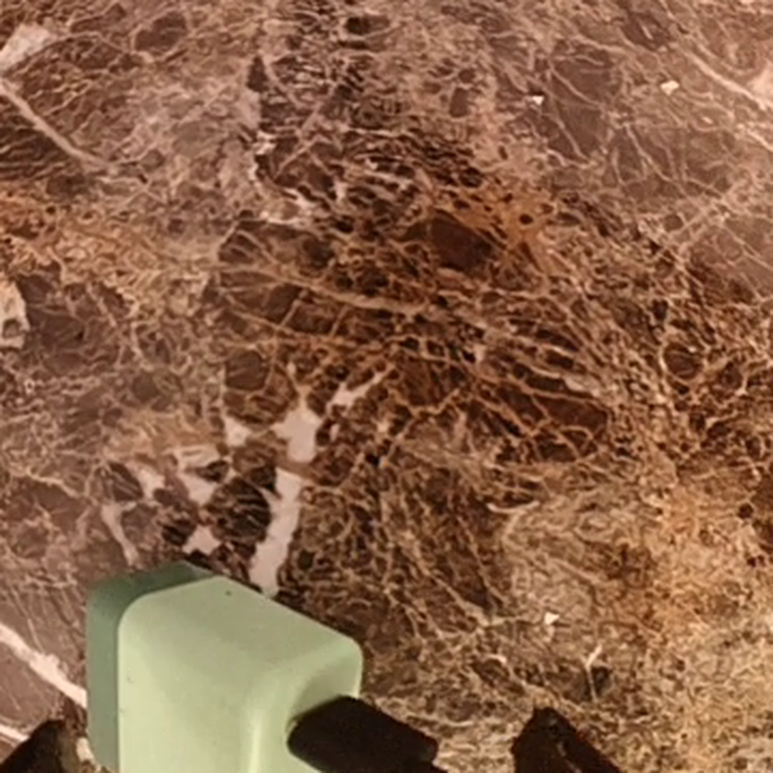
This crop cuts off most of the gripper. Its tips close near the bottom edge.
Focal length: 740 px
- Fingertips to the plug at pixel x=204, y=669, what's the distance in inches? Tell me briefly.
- Roughly 0.8 inches.
